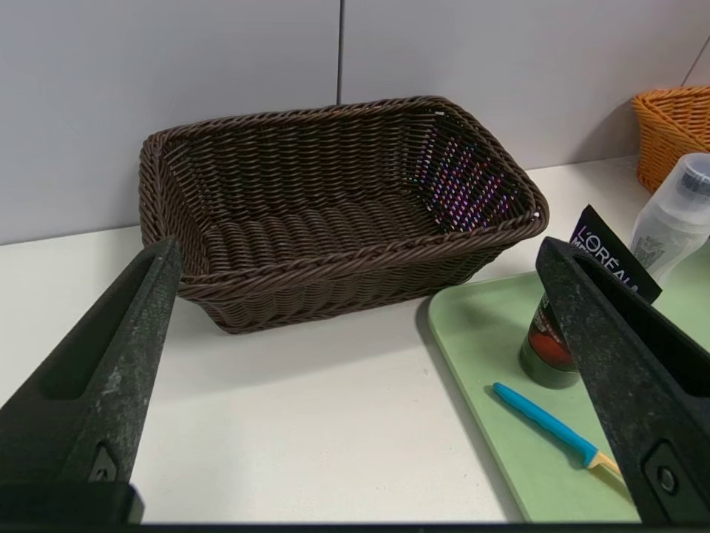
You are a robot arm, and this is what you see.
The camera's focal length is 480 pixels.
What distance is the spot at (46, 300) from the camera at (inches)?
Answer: Roughly 15.7 inches
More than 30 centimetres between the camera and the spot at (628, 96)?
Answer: Yes
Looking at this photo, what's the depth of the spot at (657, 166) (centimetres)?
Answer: Roughly 54.5 centimetres
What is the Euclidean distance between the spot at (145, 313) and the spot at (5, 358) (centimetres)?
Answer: Roughly 36.3 centimetres
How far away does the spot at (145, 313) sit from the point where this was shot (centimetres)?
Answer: Roughly 9.0 centimetres
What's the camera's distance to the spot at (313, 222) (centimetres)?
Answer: Roughly 47.4 centimetres
